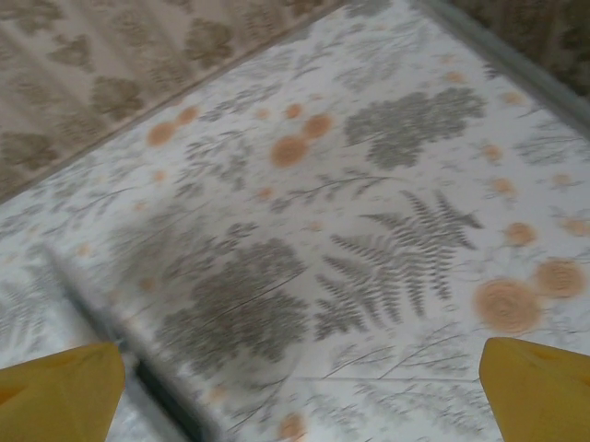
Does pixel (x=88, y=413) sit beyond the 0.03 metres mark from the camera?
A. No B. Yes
B
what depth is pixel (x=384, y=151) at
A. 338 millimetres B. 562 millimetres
A
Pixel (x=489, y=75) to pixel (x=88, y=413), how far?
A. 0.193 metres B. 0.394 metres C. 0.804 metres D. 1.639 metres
B
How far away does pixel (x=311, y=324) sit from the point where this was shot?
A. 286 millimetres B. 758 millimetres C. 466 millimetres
A
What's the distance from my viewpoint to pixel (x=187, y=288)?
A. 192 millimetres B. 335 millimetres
B
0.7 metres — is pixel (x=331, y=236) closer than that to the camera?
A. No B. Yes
B
